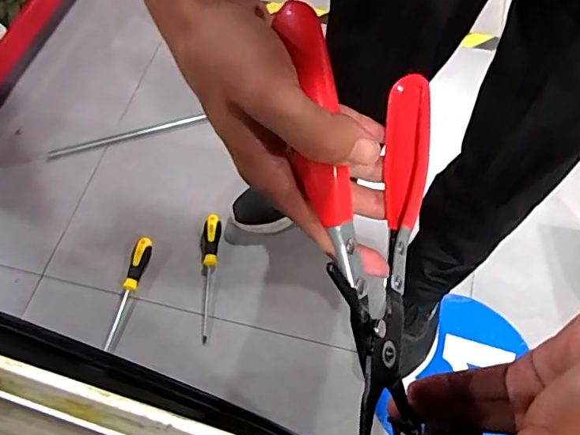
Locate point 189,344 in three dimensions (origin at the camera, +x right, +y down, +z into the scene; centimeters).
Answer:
(-18.0, 22.8, 89.9)

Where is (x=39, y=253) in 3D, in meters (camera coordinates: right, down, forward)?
(-0.487, 0.071, 0.991)

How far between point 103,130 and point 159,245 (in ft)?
1.326

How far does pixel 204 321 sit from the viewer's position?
0.922m

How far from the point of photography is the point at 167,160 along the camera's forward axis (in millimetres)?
1117

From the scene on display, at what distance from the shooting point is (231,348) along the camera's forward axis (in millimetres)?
881

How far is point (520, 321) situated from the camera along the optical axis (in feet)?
3.025

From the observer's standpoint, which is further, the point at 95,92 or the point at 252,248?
the point at 95,92

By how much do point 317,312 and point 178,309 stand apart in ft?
0.854

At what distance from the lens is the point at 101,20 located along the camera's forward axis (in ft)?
5.031

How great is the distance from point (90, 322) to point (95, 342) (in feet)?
0.135

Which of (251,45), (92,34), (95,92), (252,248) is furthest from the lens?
(92,34)

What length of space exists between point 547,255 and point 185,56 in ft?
3.191

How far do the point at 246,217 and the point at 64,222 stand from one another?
383 millimetres

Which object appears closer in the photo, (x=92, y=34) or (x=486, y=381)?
(x=486, y=381)

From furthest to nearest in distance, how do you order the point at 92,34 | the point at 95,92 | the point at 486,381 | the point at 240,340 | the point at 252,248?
1. the point at 92,34
2. the point at 95,92
3. the point at 252,248
4. the point at 240,340
5. the point at 486,381

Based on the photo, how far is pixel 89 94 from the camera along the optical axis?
134.3cm

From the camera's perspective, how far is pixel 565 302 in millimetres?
951

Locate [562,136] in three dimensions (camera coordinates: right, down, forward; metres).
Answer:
(0.260, -0.077, 0.486)

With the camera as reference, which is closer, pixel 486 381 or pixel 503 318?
pixel 486 381

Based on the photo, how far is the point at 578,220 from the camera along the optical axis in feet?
3.381

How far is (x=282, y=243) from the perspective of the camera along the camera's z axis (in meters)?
1.032

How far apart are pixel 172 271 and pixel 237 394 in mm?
290
